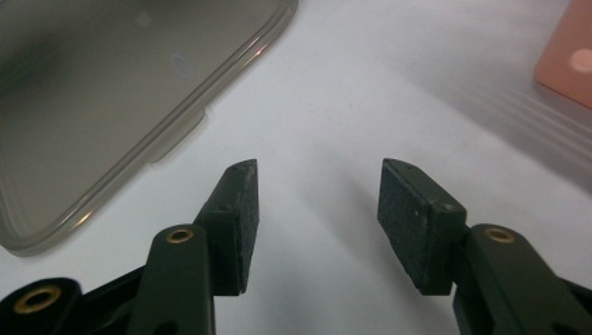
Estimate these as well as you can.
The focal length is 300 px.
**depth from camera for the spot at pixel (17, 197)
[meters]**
0.188 meters

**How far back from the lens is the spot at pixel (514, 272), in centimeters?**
5.6 centimeters

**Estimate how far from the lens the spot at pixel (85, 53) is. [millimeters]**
229 millimeters

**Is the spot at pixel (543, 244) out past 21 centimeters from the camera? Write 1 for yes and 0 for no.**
0

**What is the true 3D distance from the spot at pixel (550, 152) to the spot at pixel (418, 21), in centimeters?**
9.0 centimeters

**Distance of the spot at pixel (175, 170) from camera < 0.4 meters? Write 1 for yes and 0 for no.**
1

